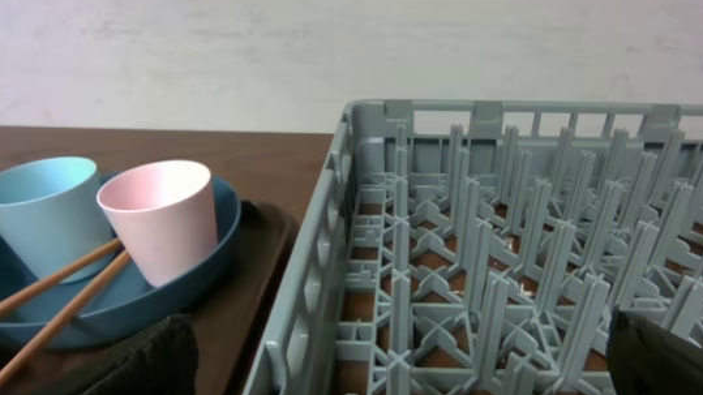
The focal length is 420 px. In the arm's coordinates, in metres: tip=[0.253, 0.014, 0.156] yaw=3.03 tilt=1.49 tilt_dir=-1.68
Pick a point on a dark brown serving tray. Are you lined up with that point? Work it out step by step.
Dark brown serving tray: at (230, 313)
Spot straight below the gripper: below the image
Gap right in the image ≈ -0.124 m
Gap up in the image ≈ 0.164 m
Image right, in the arm's axes = (cos(yaw), sin(yaw)) = (cos(3.03), sin(3.03)) = (-0.994, 0.111)
Image up, in the arm's axes = (-sin(yaw), cos(yaw)) = (-0.111, -0.994)
Move = gap right × image right + gap up × image up = -0.124 × (-0.994, 0.111) + 0.164 × (-0.111, -0.994) = (0.105, -0.177) m
Target = tip + move = (0.253, 0.014) + (0.105, -0.177) = (0.358, -0.163) m
Distance to move = √(0.105² + (-0.177)²) = 0.206 m
Lined up (within 0.02 m)? 0.206 ≥ 0.02, so no
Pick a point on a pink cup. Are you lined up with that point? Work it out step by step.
Pink cup: at (149, 189)
Spot straight below the gripper: below the image
Gap right in the image ≈ -0.193 m
Gap up in the image ≈ 0.222 m
Image right, in the arm's axes = (cos(yaw), sin(yaw)) = (cos(3.03), sin(3.03)) = (-0.994, 0.111)
Image up, in the arm's axes = (-sin(yaw), cos(yaw)) = (-0.111, -0.994)
Move = gap right × image right + gap up × image up = -0.193 × (-0.994, 0.111) + 0.222 × (-0.111, -0.994) = (0.167, -0.242) m
Target = tip + move = (0.253, 0.014) + (0.167, -0.242) = (0.420, -0.228) m
Distance to move = √(0.167² + (-0.242)²) = 0.294 m
Lined up (within 0.02 m)? 0.294 ≥ 0.02, so no
